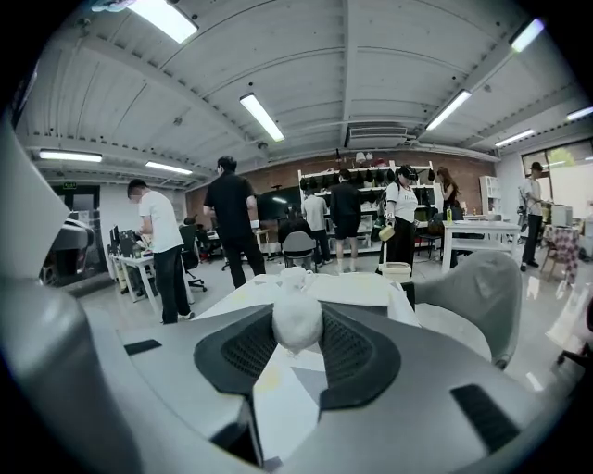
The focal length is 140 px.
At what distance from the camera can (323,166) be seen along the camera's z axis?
133.38 inches

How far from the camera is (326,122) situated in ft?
7.97

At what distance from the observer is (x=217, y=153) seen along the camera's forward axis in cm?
294.8

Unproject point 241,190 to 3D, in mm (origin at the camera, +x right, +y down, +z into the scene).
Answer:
(-538, -437, 1248)

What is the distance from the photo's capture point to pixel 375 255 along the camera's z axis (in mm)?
2736

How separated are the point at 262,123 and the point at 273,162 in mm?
1818

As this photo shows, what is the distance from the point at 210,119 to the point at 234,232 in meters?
2.02

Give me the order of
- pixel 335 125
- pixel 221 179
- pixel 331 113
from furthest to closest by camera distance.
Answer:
pixel 335 125 → pixel 331 113 → pixel 221 179

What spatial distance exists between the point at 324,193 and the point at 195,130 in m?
2.94

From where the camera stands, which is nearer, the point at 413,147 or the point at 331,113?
the point at 331,113

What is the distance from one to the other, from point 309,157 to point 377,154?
175.9 cm

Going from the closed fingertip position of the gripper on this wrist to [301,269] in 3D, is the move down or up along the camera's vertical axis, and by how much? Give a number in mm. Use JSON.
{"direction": "down", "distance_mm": 88}

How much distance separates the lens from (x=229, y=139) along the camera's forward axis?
8.491 feet

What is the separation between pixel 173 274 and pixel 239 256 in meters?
0.71

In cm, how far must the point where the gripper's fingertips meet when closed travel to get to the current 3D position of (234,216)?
132.7

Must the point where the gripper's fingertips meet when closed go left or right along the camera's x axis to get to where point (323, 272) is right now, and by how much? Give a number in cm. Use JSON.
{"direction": "right", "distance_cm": 45.0}

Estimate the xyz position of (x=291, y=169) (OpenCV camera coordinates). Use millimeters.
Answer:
(-176, -1790, 3579)

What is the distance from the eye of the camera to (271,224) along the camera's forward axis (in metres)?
3.77

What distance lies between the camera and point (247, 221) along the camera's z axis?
1.36 m

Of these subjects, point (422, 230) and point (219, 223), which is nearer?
point (219, 223)

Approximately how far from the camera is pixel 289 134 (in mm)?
2741

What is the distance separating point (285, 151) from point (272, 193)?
1247 millimetres

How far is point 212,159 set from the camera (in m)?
3.25

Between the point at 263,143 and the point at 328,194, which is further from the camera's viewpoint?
the point at 328,194

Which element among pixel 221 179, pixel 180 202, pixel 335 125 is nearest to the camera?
pixel 221 179

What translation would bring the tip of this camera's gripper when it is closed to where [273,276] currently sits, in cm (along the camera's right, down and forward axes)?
(-12.6, 17.1, 64.7)

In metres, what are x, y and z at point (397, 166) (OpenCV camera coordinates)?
(2.466, -1.743, 2.856)
